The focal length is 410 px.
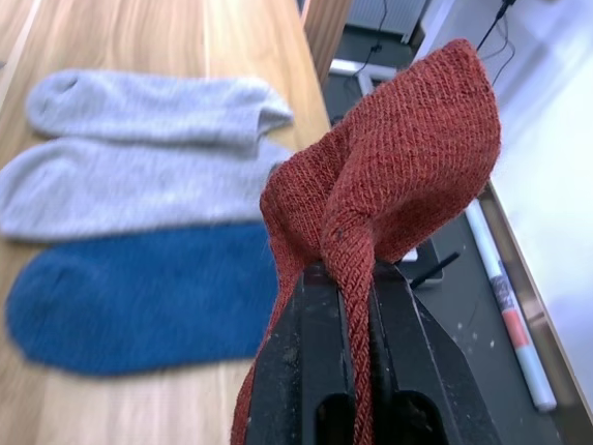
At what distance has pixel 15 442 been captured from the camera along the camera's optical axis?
18.8cm

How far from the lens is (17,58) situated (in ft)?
1.057

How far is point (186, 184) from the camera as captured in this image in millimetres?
282

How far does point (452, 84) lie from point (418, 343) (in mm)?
55

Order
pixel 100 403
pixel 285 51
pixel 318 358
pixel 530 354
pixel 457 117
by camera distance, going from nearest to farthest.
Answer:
pixel 318 358 → pixel 457 117 → pixel 100 403 → pixel 285 51 → pixel 530 354

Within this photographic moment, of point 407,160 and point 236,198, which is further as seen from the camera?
point 236,198

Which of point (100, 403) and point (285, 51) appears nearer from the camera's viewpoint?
point (100, 403)

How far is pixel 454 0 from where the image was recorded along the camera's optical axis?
3.450ft

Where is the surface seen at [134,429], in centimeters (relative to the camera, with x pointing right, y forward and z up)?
(-8.1, 20.2, -10.4)

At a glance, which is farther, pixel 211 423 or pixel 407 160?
pixel 211 423

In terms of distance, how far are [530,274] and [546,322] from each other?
0.146 metres

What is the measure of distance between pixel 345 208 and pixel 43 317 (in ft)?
0.636

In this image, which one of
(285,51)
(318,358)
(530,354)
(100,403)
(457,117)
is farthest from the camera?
(530,354)

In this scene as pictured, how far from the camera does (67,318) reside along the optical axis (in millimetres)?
210

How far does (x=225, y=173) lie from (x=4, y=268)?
0.468ft

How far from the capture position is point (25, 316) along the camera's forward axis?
0.207 m

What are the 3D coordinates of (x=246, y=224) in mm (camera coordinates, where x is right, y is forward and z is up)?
(-33, 271, -1)

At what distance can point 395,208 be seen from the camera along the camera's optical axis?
3.37 inches

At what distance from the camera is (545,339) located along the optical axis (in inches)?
44.68

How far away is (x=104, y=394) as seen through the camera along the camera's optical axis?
0.681ft

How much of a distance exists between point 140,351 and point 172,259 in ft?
0.184

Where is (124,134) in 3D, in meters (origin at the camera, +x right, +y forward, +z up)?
(-0.121, 0.286, 0.062)
